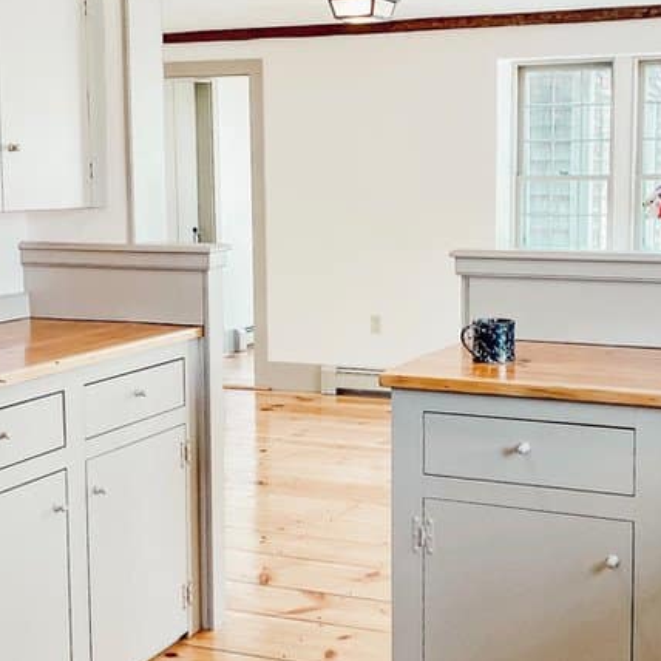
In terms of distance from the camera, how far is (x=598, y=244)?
6.52 m

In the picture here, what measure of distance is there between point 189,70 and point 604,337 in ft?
16.2

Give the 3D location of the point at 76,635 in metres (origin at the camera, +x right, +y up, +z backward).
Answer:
(-0.67, -0.80, -2.88)

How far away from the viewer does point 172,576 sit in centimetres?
326

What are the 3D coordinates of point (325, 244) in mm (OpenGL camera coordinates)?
(-34, 566, -6846)

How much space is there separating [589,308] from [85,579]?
1541 mm

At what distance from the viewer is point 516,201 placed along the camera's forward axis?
668 cm

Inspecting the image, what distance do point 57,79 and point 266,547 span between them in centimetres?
194

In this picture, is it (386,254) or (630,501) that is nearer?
(630,501)

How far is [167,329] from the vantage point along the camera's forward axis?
325 centimetres

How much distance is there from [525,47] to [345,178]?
1.42m

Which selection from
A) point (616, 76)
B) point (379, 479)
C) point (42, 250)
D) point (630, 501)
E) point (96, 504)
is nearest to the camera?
point (630, 501)

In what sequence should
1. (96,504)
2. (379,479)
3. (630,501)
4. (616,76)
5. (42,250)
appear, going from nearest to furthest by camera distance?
1. (630,501)
2. (96,504)
3. (42,250)
4. (379,479)
5. (616,76)

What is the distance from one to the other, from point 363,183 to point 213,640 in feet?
12.7

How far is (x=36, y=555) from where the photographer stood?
272cm

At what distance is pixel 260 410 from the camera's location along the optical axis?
6.46 metres

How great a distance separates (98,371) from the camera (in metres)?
2.91

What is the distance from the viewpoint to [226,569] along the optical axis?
390 cm

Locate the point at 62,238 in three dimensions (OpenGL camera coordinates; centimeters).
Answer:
(-92, 32, -362)

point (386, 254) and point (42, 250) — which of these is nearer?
point (42, 250)

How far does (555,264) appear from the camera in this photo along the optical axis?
9.18 ft

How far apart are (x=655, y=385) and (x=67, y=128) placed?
206 centimetres
